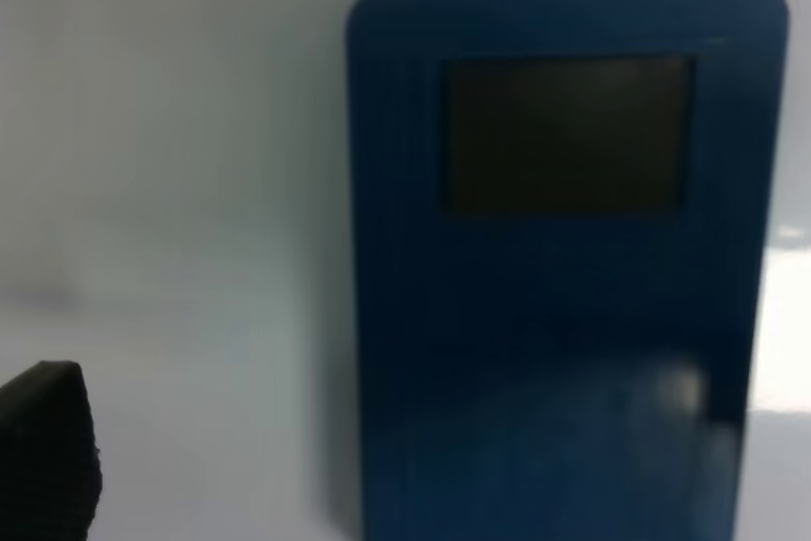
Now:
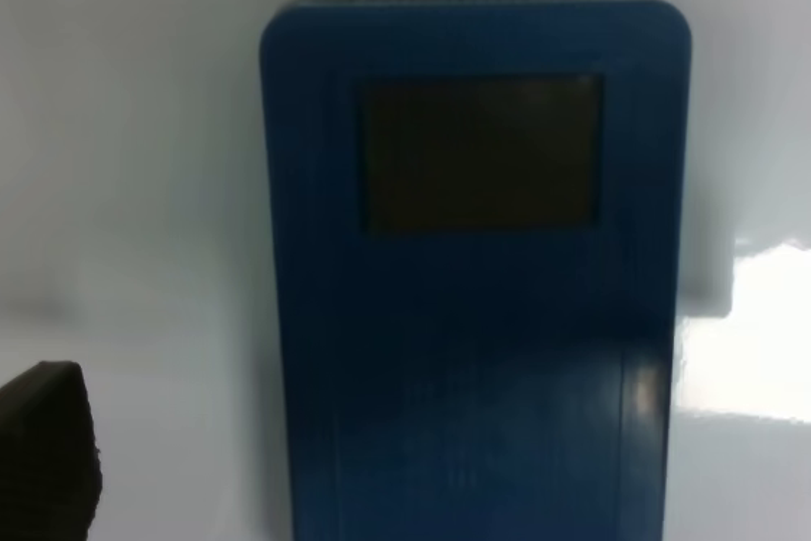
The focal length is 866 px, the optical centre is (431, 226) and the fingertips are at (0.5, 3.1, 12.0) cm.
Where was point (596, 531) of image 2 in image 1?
[668, 524]
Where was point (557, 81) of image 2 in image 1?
[646, 63]
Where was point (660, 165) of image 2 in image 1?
[755, 147]
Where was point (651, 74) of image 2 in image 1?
[746, 55]
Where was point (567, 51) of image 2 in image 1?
[664, 29]
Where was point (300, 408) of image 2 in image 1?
[378, 392]
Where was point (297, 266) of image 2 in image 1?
[378, 248]
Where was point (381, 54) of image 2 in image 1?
[471, 34]
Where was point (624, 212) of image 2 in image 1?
[715, 196]
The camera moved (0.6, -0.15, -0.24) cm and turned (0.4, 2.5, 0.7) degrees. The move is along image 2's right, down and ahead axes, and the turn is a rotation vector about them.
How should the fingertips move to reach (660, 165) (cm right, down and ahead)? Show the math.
Match in image 1: (755, 147)
Lens distortion: small
Without the rotation = (755, 147) rotated by (-0.4, -2.5, -0.7) degrees = (711, 151)
Disparity in x = 711 - 660 = 51 px
Pixels from centre = 711 - 431 = 280 px
Depth = (focal length * move right - pixels from centre * move ahead) / disparity = (866 * 0.6 - 280 * (-0.24)) / 51 = (519.6 - (-67.2)) / 51 = 586.8 / 51 = 11.5 cm
Right of the camera = (x - centre x) * depth / focal length = (660 - 431) * 11.5 / 866 = 3.0 cm
Down from the camera = (y - centre y) * depth / focal length = (165 - 226) * 11.5 / 866 = -0.8 cm
Offset = (right, down, depth) - fingertips = (3.0, -0.8, 11.5) - (0.5, 3.1, 12.0) = (2.5, -3.9, -0.5) cm
If I closed now, would that point be between the fingertips? no
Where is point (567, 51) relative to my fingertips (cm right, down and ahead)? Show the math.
Match in image 1: (664, 29)
Lens distortion: small
Without the rotation = (664, 29) rotated by (-0.4, -2.5, -0.7) degrees = (621, 35)
Disparity in x = 621 - 567 = 54 px
Pixels from centre = 621 - 431 = 190 px
Depth = (focal length * move right - pixels from centre * move ahead) / disparity = (866 * 0.6 - 190 * (-0.24)) / 54 = (519.6 - (-45.6)) / 54 = 565.2 / 54 = 10.5 cm
Right of the camera = (x - centre x) * depth / focal length = (567 - 431) * 10.5 / 866 = 1.6 cm
Down from the camera = (y - centre y) * depth / focal length = (51 - 226) * 10.5 / 866 = -2.1 cm
Offset = (right, down, depth) - fingertips = (1.6, -2.1, 10.5) - (0.5, 3.1, 12.0) = (1.1, -5.2, -1.5) cm
If I closed now, would that point be between the fingertips? no
